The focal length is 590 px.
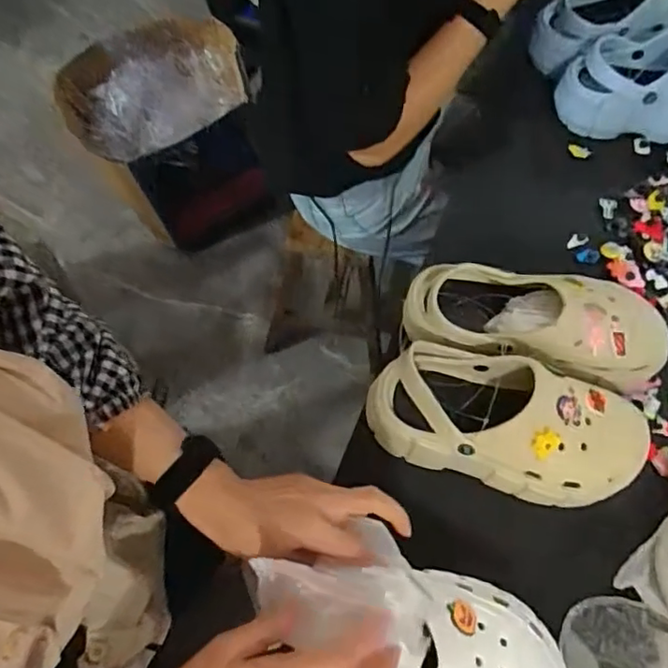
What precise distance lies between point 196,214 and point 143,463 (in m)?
0.999

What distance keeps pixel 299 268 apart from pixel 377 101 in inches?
19.02

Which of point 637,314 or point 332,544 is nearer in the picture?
point 332,544

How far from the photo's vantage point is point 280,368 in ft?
4.583

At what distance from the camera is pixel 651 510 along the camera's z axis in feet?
1.999

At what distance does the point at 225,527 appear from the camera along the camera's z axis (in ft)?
1.439

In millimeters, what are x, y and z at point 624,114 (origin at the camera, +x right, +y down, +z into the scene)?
(360, -272, 728)

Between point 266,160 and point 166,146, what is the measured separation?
0.207 meters

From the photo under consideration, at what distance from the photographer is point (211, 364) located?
1458mm

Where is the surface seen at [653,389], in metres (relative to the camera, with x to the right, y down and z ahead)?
(0.353, 0.062, 0.649)

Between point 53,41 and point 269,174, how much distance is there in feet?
3.646

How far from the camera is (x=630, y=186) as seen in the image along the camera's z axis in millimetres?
763

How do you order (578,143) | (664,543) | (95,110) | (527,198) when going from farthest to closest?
1. (95,110)
2. (527,198)
3. (578,143)
4. (664,543)

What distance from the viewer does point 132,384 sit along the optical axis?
1.423ft

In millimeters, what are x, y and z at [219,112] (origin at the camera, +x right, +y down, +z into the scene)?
(-240, -462, 1228)

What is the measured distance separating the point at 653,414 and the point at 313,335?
2.910 ft

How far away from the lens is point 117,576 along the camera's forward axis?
1.419ft

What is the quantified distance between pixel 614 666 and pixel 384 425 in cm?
28.3

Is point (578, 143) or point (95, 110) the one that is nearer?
point (578, 143)

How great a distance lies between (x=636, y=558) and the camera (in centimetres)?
55.3

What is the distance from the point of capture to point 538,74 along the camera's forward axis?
0.808 meters

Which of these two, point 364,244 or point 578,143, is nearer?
point 578,143

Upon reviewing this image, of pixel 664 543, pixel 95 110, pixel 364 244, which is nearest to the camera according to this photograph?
pixel 664 543
